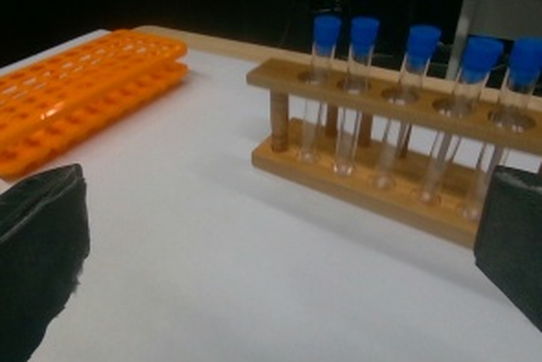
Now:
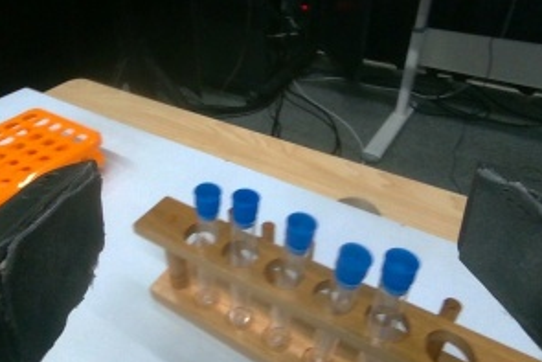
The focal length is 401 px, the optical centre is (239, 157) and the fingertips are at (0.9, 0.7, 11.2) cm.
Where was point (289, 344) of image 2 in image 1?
[395, 186]
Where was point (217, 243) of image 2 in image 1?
[331, 81]
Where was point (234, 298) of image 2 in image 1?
[337, 156]
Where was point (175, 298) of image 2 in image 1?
[277, 158]
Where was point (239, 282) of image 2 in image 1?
[359, 103]
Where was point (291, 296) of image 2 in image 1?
[410, 109]
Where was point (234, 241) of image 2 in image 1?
[346, 79]
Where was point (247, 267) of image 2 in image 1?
[363, 93]
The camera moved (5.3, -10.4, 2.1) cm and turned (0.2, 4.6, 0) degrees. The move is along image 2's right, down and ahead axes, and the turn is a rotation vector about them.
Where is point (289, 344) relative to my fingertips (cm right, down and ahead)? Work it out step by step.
In image 1: (395, 186)
Lens distortion: small
Corrected for the turn = (395, 186) rotated by (-0.2, -4.6, 0) degrees = (359, 187)
Shift in y = 187 - 344 = -157 px
Pixels from centre = 187 - 157 = 30 px
Depth = (focal length * move down - pixels from centre * move ahead) / shift = (401 * (-10.4) - 30 * 2.1) / (-157) = (-4170.4 - 63) / (-157) = -4233.4 / (-157) = 27.0 cm
Right of the camera: about 3.4 cm
Down from the camera: about 12.7 cm
From the fingertips = (right, down, depth) - fingertips = (3.4, 12.7, 27.0) - (0.9, 0.7, 11.2) = (2.5, 12.0, 15.8) cm
Between the fingers? no
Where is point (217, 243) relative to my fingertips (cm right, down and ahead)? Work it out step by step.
In image 1: (331, 81)
Lens distortion: small
Corrected for the turn = (331, 81) rotated by (-0.2, -4.6, 0) degrees = (298, 84)
Shift in y = 84 - 243 = -159 px
Pixels from centre = 84 - 157 = -73 px
Depth = (focal length * move down - pixels from centre * move ahead) / shift = (401 * (-10.4) - (-73) * 2.1) / (-159) = (-4170.4 - (-153.3)) / (-159) = -4017.1 / (-159) = 25.3 cm
Right of the camera = (x - centre x) * depth / focal length = (217 - 239) * 25.3 / 401 = -1.4 cm
Down from the camera = (y - centre y) * depth / focal length = (243 - 157) * 25.3 / 401 = 5.4 cm
From the fingertips = (right, down, depth) - fingertips = (-1.4, 5.4, 25.3) - (0.9, 0.7, 11.2) = (-2.3, 4.7, 14.1) cm
Between the fingers? no
